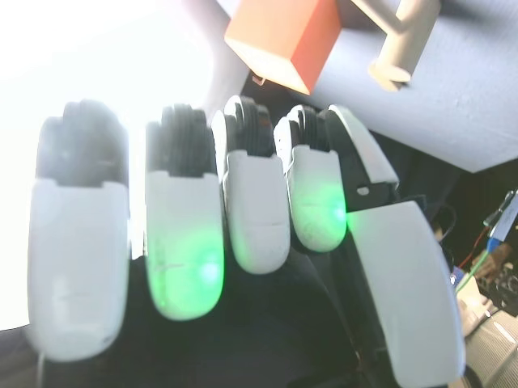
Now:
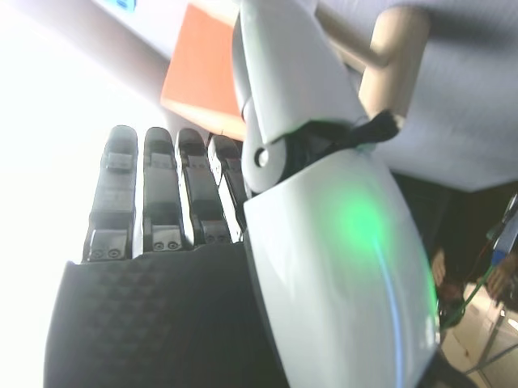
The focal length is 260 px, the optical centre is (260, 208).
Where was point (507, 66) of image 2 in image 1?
[498, 45]
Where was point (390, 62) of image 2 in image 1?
[406, 29]
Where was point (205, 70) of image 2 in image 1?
[265, 21]
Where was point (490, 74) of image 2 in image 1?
[486, 52]
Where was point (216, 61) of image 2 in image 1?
[274, 14]
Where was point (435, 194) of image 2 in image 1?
[442, 179]
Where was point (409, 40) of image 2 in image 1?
[424, 14]
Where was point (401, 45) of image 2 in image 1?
[417, 17]
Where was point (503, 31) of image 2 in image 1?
[493, 16]
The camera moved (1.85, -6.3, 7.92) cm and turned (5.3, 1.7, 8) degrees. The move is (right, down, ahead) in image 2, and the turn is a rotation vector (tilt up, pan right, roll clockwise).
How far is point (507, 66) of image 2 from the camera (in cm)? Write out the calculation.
Same point in image 1: (498, 45)
Lens distortion: too large to triangulate
Depth ≈ 18.5 cm
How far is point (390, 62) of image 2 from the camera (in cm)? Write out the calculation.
Same point in image 1: (406, 29)
Lens distortion: too large to triangulate
Depth ≈ 16.8 cm
